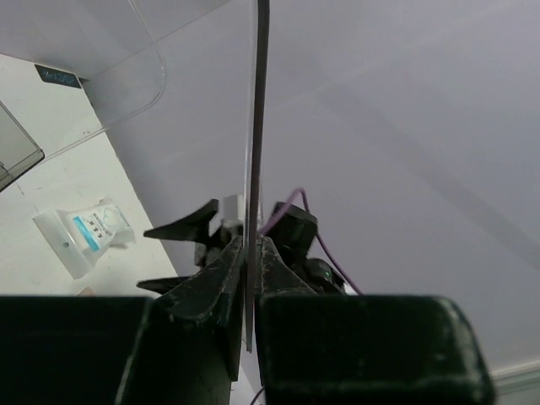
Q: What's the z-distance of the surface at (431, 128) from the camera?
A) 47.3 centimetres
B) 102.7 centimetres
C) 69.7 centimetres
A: C
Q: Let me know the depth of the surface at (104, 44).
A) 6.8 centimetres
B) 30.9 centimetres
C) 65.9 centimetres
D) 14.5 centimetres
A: C
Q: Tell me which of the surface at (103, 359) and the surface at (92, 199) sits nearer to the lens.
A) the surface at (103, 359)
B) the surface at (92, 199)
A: A
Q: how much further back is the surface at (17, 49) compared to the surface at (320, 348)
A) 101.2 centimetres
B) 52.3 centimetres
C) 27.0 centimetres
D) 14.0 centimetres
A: B
